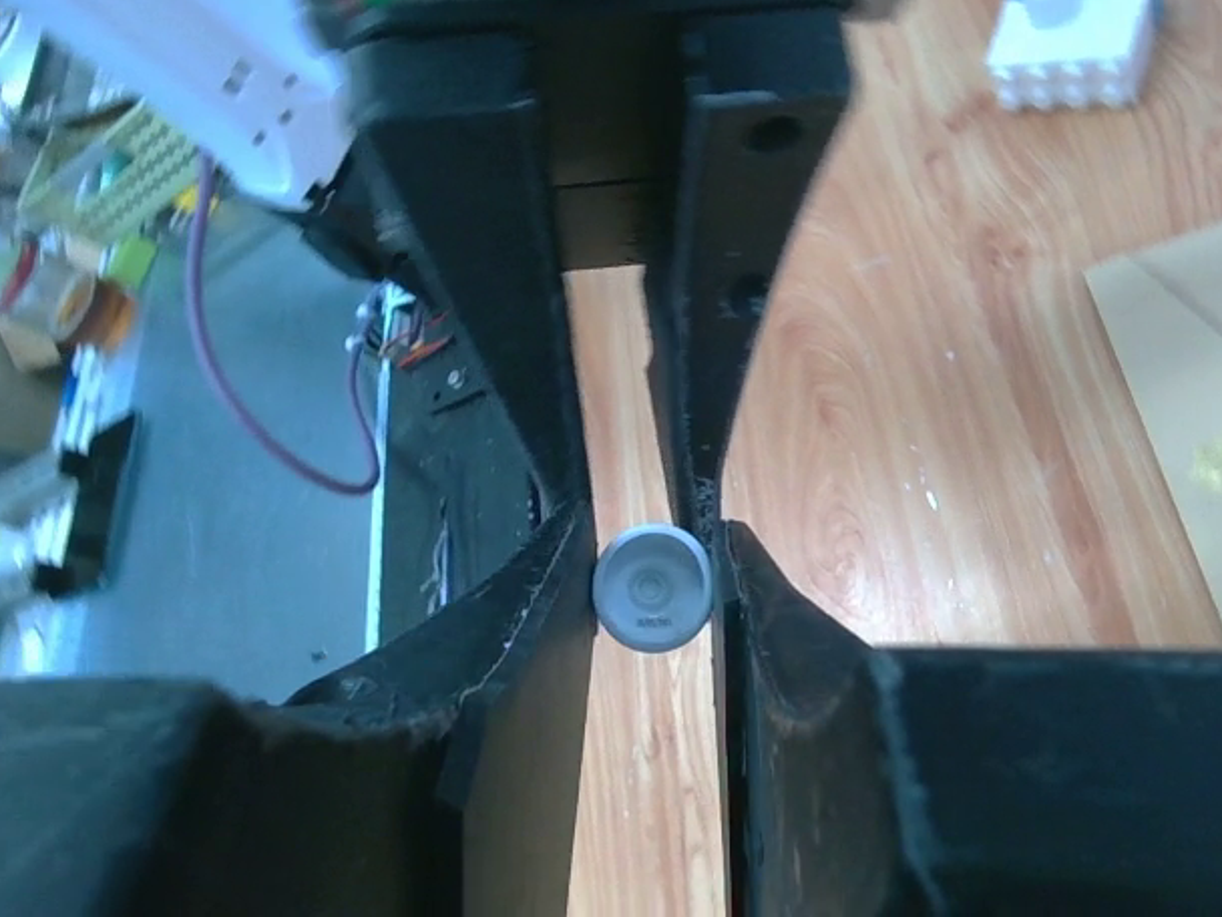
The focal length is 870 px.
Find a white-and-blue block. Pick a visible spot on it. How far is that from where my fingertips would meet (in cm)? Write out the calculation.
Where the fingertips would meet: pixel (654, 534), depth ≈ 14.9 cm
White-and-blue block: pixel (1072, 29), depth ≈ 39.7 cm
Ahead = object depth − fingertip depth = 39.7 − 14.9 = 24.8 cm
Right of the fingertips ≈ 18.4 cm
Down from the fingertips ≈ -20.4 cm
Distance = √(ahead² + right² + down²) = √(24.8² + 18.4² + (-20.4)²) = 37.0 cm
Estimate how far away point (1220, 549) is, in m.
0.316
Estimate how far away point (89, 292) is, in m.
0.837
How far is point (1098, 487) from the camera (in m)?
0.349
